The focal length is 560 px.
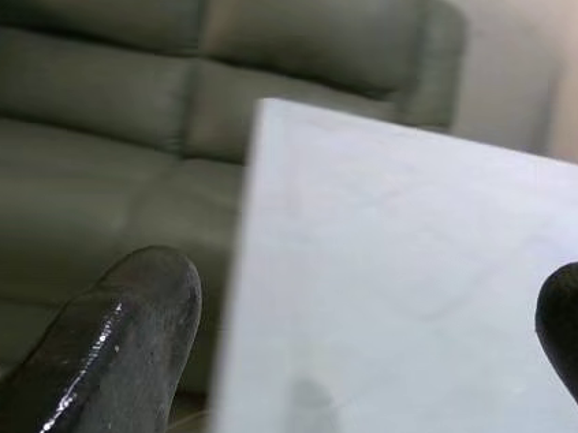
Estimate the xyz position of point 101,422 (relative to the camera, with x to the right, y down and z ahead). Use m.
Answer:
(-0.021, 0.024, 0.065)

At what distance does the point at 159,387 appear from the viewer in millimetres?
82

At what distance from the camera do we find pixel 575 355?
86 millimetres

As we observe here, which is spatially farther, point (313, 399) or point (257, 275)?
point (257, 275)

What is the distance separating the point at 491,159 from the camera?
648 millimetres

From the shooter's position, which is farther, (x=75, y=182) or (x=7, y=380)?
(x=75, y=182)

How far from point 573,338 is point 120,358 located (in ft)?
0.227

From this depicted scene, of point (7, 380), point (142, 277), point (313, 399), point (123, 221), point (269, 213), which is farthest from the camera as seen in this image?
point (123, 221)

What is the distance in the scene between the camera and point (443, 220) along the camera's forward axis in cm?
42.5

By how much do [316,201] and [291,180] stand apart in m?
0.039

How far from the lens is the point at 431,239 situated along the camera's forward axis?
1.259 feet

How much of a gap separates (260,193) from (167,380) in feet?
1.028

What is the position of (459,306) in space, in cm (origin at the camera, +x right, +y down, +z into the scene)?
(9.6, 5.0, 30.1)

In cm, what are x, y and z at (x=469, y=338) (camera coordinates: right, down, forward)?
(9.2, 6.2, 27.3)

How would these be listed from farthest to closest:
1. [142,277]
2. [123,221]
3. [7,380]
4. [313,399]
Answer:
[123,221] → [313,399] → [142,277] → [7,380]

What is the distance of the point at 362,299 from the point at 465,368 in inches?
2.52

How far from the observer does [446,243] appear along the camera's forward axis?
381 mm

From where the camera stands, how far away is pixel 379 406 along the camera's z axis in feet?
0.708

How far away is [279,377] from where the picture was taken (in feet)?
0.724

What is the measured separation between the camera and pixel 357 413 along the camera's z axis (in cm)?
21.0

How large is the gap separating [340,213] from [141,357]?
1.060 feet

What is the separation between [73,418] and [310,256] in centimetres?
26.5
